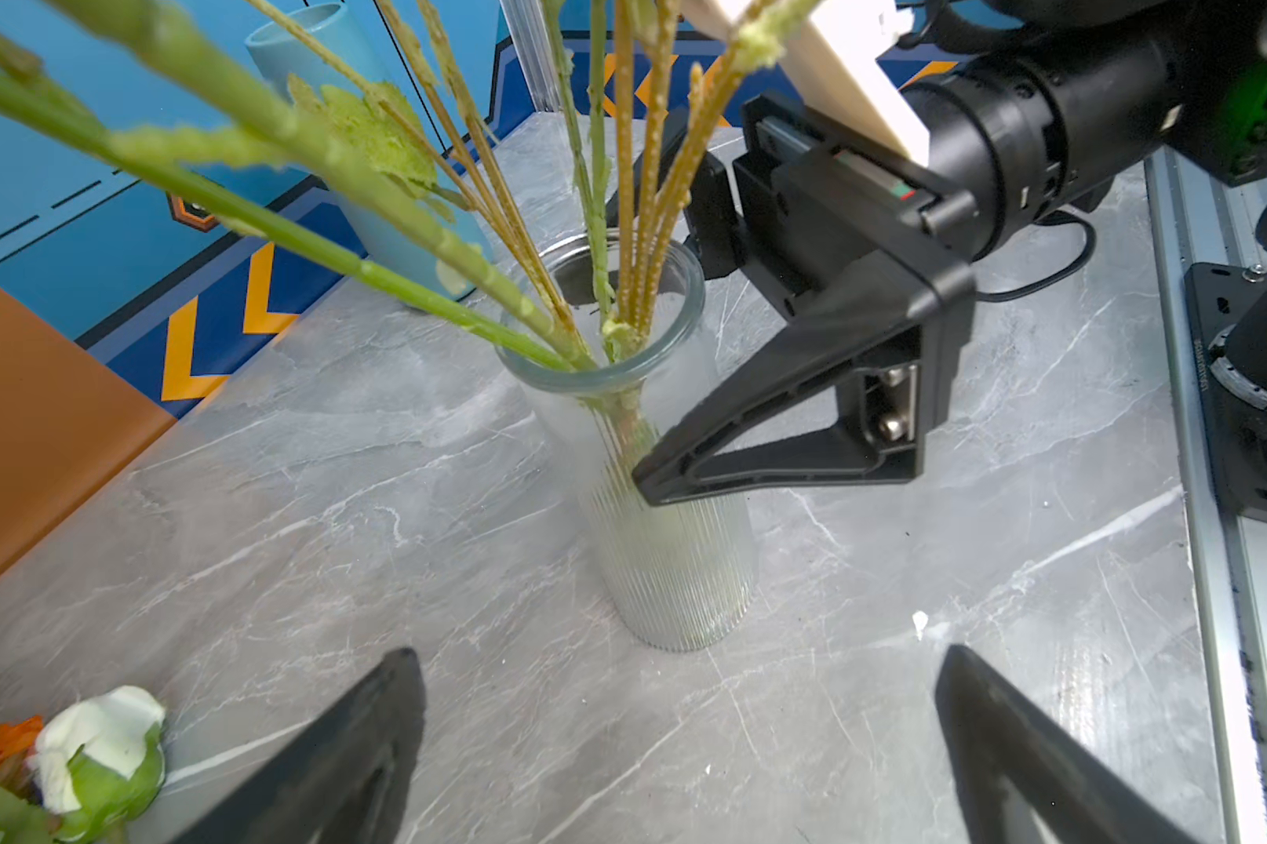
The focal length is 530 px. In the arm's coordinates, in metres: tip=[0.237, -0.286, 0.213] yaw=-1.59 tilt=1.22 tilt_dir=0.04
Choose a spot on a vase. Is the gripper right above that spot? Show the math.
Vase: pixel (687, 612)
Going straight down, the gripper lands at: (740, 812)
Gap right in the image ≈ -0.017 m
Gap up in the image ≈ 0.070 m
Image right, in the arm's axes = (cos(yaw), sin(yaw)) = (cos(-1.59), sin(-1.59)) = (-0.019, -1.000)
Image up, in the arm's axes = (-sin(yaw), cos(yaw)) = (1.000, -0.019)
Move = gap right × image right + gap up × image up = -0.017 × (-0.019, -1.000) + 0.070 × (1.000, -0.019) = (0.070, 0.016) m
Goal = tip + move = (0.237, -0.286) + (0.070, 0.016) = (0.307, -0.270) m
Length of the move = √(0.070² + 0.016²) = 0.072 m
Lined up (within 0.02 m)? 0.072 ≥ 0.02, so no
